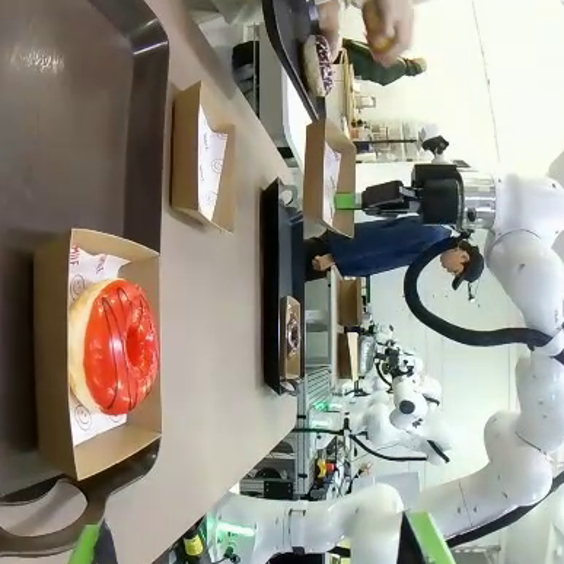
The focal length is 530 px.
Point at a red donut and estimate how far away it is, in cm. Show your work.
Position in the image: (112, 328)
Opposite edges: (113, 280), (113, 414)
Apparent span = 414 − 280 = 134 px
Real span ≈ 8.8 cm
Distance = focal length × real span ÷ apparent span = 530 × 8.8 ÷ 134 = 34.8 cm
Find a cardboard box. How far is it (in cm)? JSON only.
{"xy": [115, 445], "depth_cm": 35.0}
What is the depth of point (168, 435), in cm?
50.6
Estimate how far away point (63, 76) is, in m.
0.305
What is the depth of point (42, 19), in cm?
27.3
